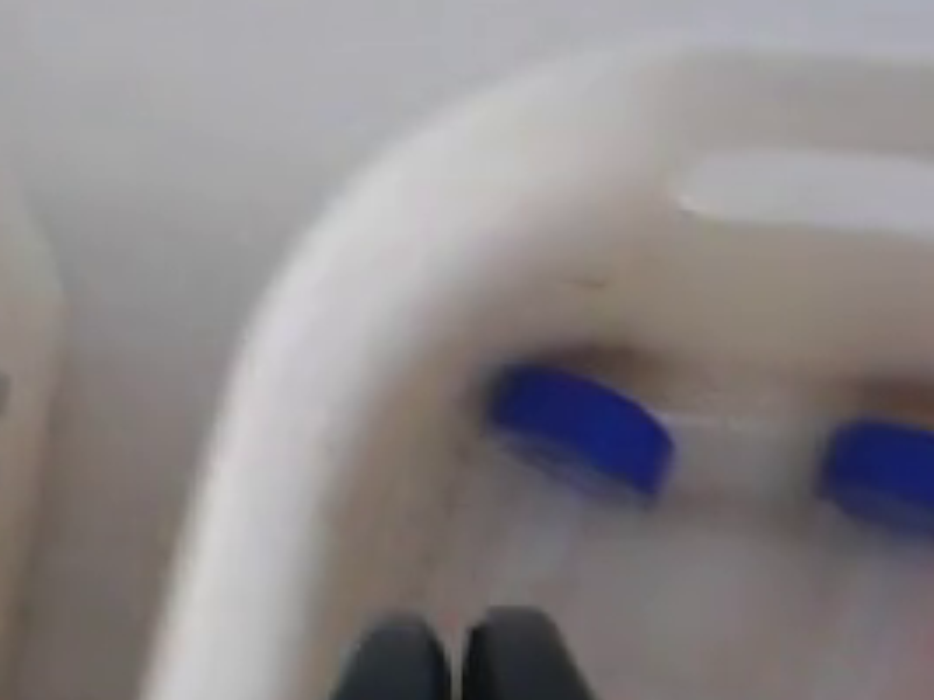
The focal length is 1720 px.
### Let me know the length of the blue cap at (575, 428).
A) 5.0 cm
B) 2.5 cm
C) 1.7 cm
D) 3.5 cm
D

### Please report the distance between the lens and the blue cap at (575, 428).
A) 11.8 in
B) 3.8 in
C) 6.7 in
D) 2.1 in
A

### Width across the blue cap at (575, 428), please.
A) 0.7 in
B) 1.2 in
A

